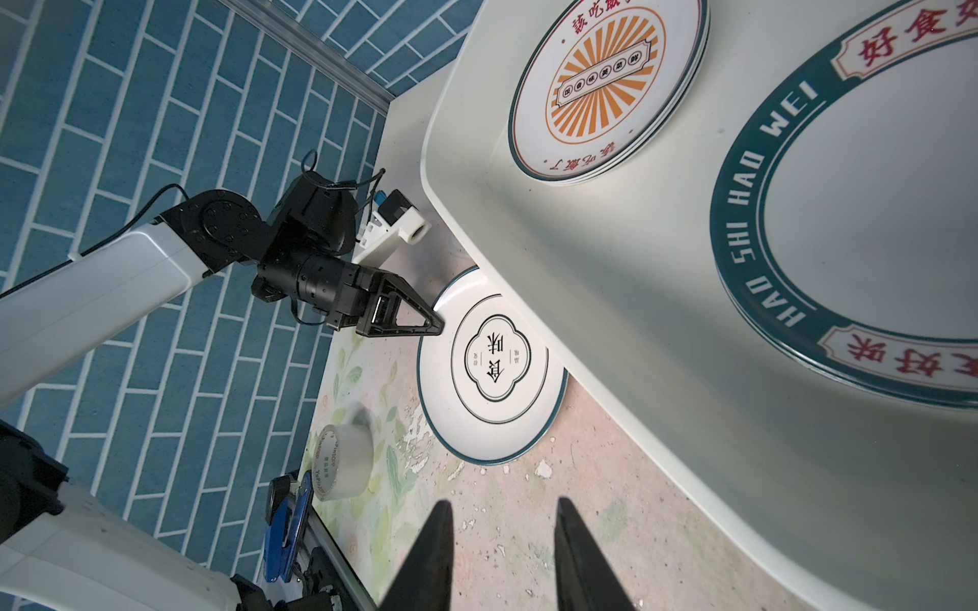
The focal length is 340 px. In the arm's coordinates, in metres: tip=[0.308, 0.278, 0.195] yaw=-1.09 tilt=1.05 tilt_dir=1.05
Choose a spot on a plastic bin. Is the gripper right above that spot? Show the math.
Plastic bin: pixel (634, 317)
Spot straight below the gripper: (493, 516)
Gap right in the picture: about -0.016 m (measured in the arm's xy plane; from this camera angle, the point appears right of the landing spot)
Gap up in the picture: about 0.104 m
Picture right, in the arm's axes = (cos(yaw), sin(yaw)) = (cos(-1.09), sin(-1.09)) = (0.462, -0.887)
Picture up, in the arm's axes = (-sin(yaw), cos(yaw)) = (0.887, 0.462)
Move = gap right * picture right + gap up * picture up = -0.016 * (0.462, -0.887) + 0.104 * (0.887, 0.462) = (0.085, 0.062) m
New position = tip + move = (0.308, 0.278) + (0.085, 0.062) = (0.393, 0.340) m
Distance to move = sqrt(0.085^2 + 0.062^2) = 0.105 m
Lined up (within 0.02 m)? 0.105 >= 0.02, so no
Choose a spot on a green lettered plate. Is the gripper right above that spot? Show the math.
Green lettered plate: pixel (872, 212)
Spot straight below the gripper: (493, 516)
Gap right in the picture: about 0.114 m
Gap up in the picture: about 0.124 m
Picture right, in the arm's axes = (cos(yaw), sin(yaw)) = (cos(-1.09), sin(-1.09)) = (0.462, -0.887)
Picture up, in the arm's axes = (-sin(yaw), cos(yaw)) = (0.887, 0.462)
Move = gap right * picture right + gap up * picture up = 0.114 * (0.462, -0.887) + 0.124 * (0.887, 0.462) = (0.163, -0.044) m
New position = tip + move = (0.308, 0.278) + (0.163, -0.044) = (0.471, 0.234) m
Distance to move = sqrt(0.163^2 + (-0.044)^2) = 0.169 m
Lined up (within 0.02 m)? 0.169 >= 0.02, so no
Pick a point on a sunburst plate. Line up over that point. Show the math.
Sunburst plate: pixel (609, 89)
Spot straight below the gripper: (493, 516)
Gap right in the picture: about 0.000 m
Gap up in the picture: about 0.288 m
Picture right, in the arm's axes = (cos(yaw), sin(yaw)) = (cos(-1.09), sin(-1.09)) = (0.462, -0.887)
Picture up, in the arm's axes = (-sin(yaw), cos(yaw)) = (0.887, 0.462)
Move = gap right * picture right + gap up * picture up = 0.000 * (0.462, -0.887) + 0.288 * (0.887, 0.462) = (0.255, 0.133) m
New position = tip + move = (0.308, 0.278) + (0.255, 0.133) = (0.563, 0.411) m
Distance to move = sqrt(0.255^2 + 0.133^2) = 0.288 m
Lined up before the move (within 0.02 m)? 0.288 >= 0.02, so no
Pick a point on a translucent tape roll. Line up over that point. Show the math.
Translucent tape roll: pixel (344, 460)
Spot straight below the gripper: (493, 516)
Gap right in the picture: about -0.405 m
Gap up in the picture: about 0.009 m
Picture right, in the arm's axes = (cos(yaw), sin(yaw)) = (cos(-1.09), sin(-1.09)) = (0.462, -0.887)
Picture up, in the arm's axes = (-sin(yaw), cos(yaw)) = (0.887, 0.462)
Move = gap right * picture right + gap up * picture up = -0.405 * (0.462, -0.887) + 0.009 * (0.887, 0.462) = (-0.179, 0.363) m
New position = tip + move = (0.308, 0.278) + (-0.179, 0.363) = (0.129, 0.641) m
Distance to move = sqrt((-0.179)^2 + 0.363^2) = 0.405 m
Lined up before the move (within 0.02 m)? 0.405 >= 0.02, so no
